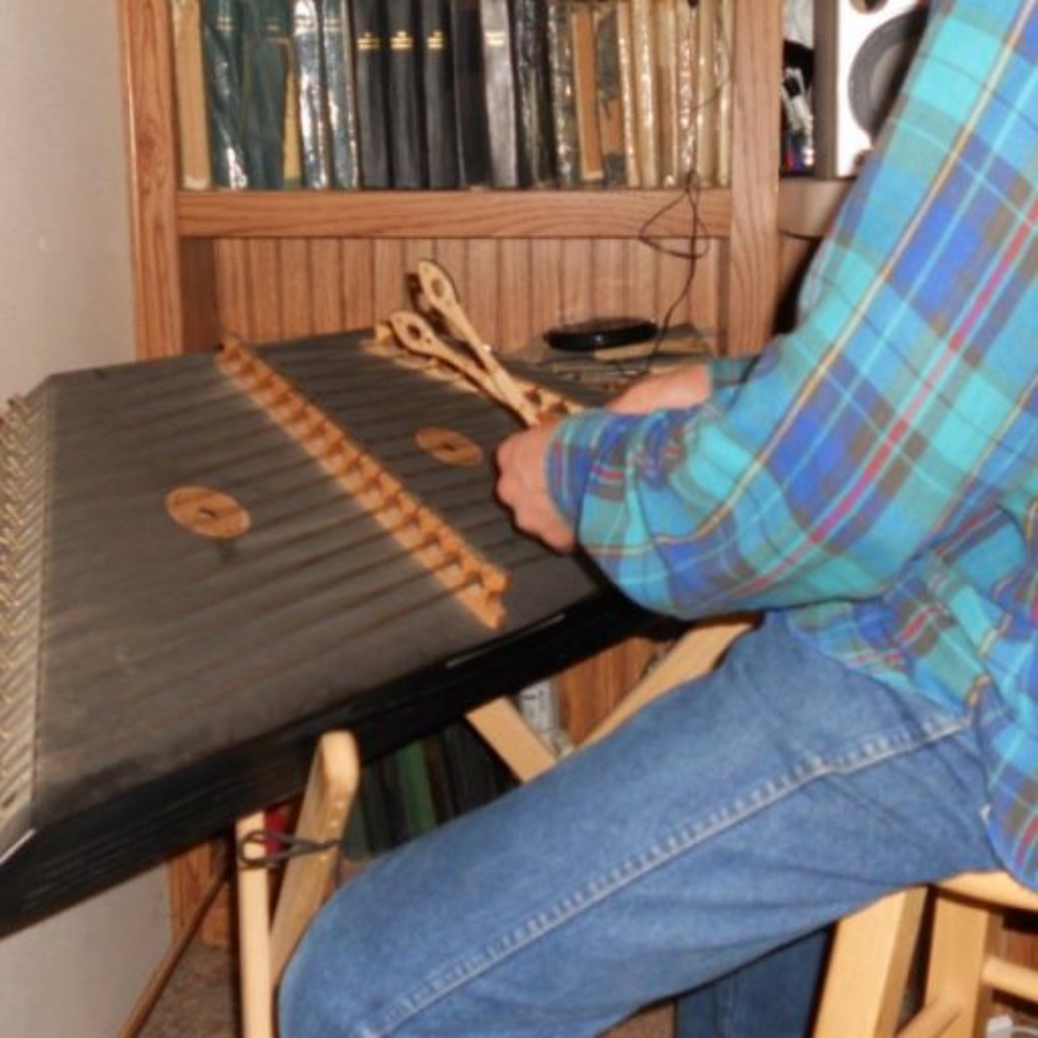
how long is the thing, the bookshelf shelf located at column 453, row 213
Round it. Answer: ~71cm
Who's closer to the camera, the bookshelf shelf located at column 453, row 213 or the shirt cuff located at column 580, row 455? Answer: the shirt cuff
